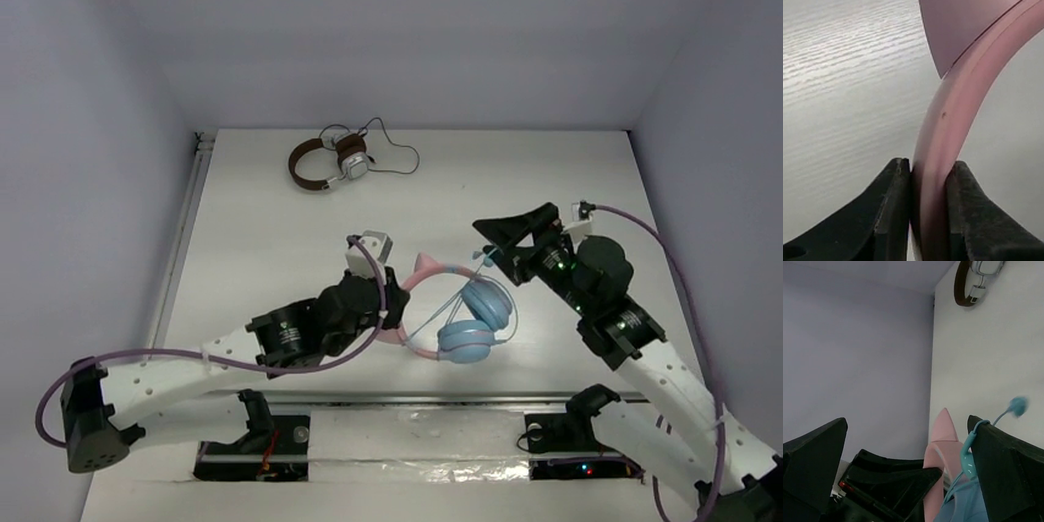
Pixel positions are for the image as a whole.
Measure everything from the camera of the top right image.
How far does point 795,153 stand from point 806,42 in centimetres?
8.6

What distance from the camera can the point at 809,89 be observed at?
33.8 cm

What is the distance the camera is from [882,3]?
36.8 centimetres

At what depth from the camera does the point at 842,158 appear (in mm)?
336

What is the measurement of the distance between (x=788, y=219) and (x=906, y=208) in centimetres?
21.5

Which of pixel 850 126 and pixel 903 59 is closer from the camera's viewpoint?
pixel 850 126

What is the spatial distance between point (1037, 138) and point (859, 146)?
15.8 cm

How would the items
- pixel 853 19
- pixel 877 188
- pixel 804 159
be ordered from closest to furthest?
1. pixel 877 188
2. pixel 804 159
3. pixel 853 19

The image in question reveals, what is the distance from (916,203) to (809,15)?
0.259 metres

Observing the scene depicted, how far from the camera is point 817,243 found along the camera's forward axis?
8.1 cm

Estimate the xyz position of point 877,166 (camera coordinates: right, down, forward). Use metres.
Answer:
(-0.027, 0.027, 0.343)

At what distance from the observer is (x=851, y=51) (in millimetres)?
353

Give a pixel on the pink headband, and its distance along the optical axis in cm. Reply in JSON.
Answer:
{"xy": [1034, 7], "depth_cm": 13.0}

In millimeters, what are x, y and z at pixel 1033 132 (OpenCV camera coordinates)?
(106, 1, 388)

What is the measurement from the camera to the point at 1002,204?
1.203ft

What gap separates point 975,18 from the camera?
136 millimetres

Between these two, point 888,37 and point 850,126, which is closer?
point 850,126

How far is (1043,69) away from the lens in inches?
15.89
